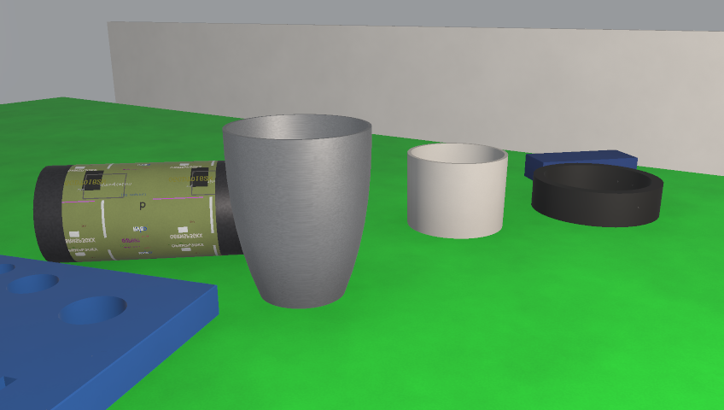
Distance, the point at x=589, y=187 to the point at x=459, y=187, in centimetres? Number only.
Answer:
16
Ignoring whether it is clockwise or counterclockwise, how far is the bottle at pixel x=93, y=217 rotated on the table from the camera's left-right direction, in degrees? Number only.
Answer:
7
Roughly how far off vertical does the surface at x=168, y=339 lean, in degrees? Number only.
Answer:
0
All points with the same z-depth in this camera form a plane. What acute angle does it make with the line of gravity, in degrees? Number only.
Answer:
17
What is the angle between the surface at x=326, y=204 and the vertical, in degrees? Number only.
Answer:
5
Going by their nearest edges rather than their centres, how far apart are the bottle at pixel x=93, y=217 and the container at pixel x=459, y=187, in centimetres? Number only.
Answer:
6
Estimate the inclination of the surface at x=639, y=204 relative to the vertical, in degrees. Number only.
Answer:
0
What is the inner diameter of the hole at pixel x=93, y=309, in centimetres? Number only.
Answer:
3
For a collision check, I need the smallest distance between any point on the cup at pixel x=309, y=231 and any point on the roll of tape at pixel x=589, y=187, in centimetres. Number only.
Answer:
18
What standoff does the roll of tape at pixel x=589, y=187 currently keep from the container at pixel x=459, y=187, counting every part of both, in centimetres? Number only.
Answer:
4
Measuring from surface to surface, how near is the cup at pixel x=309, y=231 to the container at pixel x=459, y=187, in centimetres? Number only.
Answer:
8
